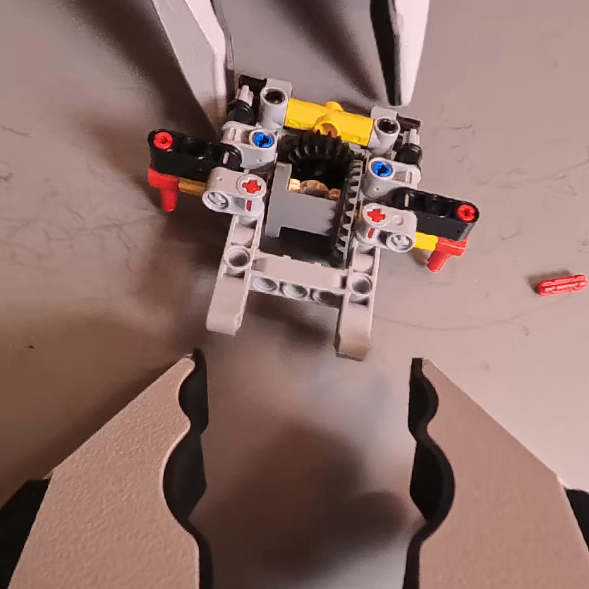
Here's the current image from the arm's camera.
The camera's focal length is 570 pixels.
The distance from the camera to pixel (13,308) is 161 millimeters.
Looking at pixel (181,580) and pixel (112,195), what sits nearer the lens is pixel (181,580).
The distance between the lens and pixel (304,117) is 172 millimeters.
From where the picture was taken, pixel (172,332) is about 163 millimeters away.
The estimated depth of pixel (183,163) from the camera is 157 millimeters.
The real-world distance between pixel (13,308) and pixel (304,117) is approximately 96 millimeters.
